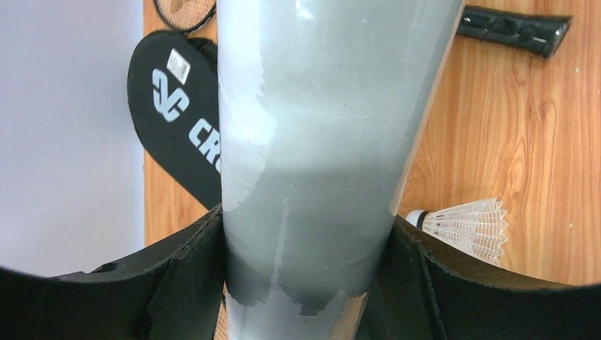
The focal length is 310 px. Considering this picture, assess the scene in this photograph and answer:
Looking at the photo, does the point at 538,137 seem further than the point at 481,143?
No

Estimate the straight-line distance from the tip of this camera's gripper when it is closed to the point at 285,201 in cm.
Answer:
6.9

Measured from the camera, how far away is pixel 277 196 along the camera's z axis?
81 millimetres

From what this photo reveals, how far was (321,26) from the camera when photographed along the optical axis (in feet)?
0.198

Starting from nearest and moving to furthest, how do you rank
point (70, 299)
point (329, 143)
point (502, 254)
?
point (70, 299) < point (329, 143) < point (502, 254)

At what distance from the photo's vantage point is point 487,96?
264 mm

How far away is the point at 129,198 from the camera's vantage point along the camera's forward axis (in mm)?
628

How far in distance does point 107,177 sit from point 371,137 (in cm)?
66.1

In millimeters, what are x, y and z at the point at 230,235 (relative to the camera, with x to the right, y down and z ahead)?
(-26, 21, 104)

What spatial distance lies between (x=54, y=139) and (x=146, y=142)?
0.472ft

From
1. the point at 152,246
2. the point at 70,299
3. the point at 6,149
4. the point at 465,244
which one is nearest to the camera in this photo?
the point at 70,299

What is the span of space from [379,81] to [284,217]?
0.043 m

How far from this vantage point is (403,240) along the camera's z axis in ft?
0.330

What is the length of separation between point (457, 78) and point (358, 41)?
10.18 inches

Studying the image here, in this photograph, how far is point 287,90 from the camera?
0.068 metres

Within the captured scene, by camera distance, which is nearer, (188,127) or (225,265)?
(225,265)

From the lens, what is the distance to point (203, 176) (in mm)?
495

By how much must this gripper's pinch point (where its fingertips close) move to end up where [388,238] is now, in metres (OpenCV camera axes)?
(0.032, 0.007, -0.035)

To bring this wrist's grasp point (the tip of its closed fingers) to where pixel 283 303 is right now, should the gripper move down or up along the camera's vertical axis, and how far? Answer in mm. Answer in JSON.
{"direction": "down", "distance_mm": 25}

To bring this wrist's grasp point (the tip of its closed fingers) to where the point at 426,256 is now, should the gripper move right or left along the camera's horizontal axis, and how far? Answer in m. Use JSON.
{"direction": "right", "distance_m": 0.035}

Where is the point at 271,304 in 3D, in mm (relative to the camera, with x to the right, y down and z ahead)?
(-11, 44, 102)

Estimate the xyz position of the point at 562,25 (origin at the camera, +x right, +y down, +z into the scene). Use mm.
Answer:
(183, -105, 216)

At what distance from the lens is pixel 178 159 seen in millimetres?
532

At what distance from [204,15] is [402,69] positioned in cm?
51.1

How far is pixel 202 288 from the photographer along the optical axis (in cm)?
9.7

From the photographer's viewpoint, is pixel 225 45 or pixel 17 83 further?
pixel 17 83

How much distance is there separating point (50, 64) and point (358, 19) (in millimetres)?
661
